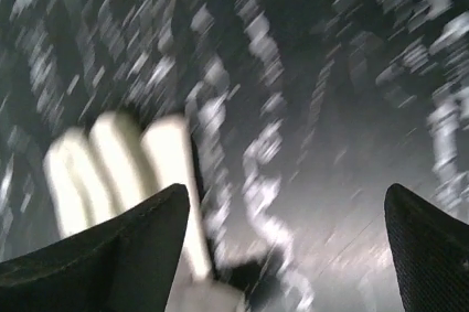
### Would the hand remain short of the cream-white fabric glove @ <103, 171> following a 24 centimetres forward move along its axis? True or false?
false

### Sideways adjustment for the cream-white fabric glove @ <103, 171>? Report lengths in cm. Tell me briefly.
My estimate is 14.0 centimetres left.

